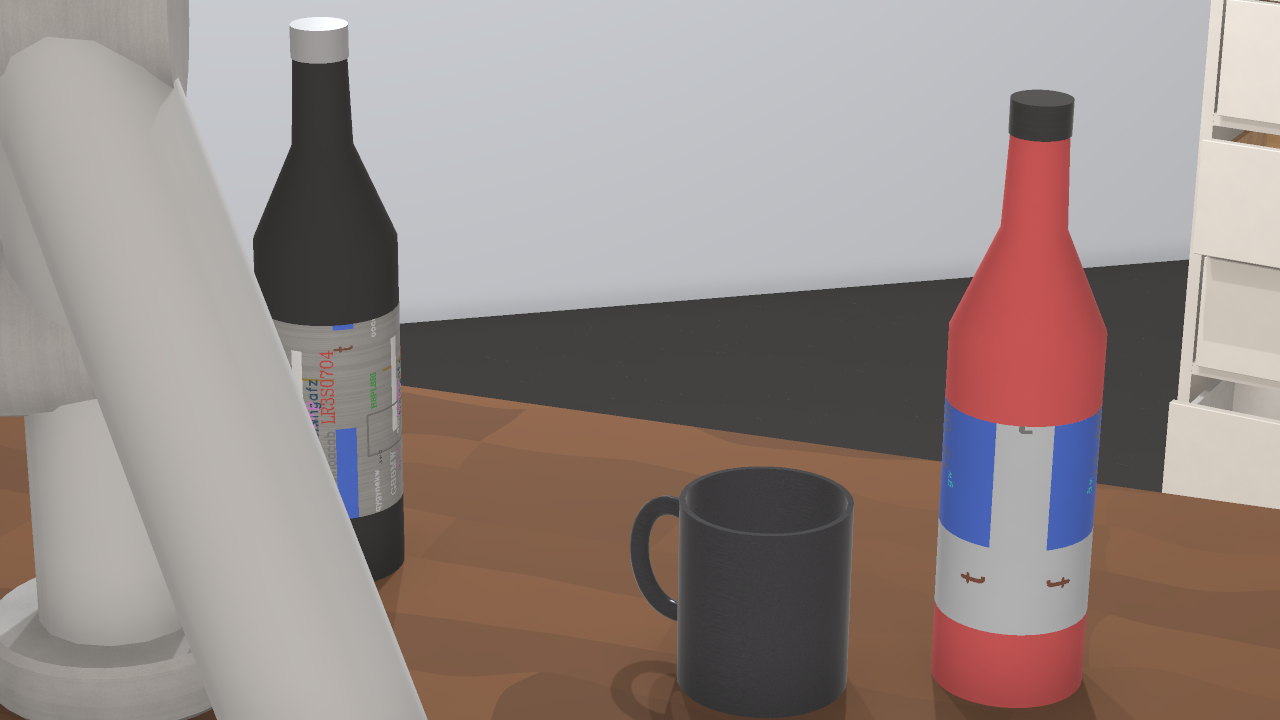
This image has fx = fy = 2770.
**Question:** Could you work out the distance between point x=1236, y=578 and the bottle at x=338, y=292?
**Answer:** 0.51 m

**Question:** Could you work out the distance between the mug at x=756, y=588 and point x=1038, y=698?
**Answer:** 0.16 m

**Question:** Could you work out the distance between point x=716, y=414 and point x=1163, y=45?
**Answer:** 1.12 m

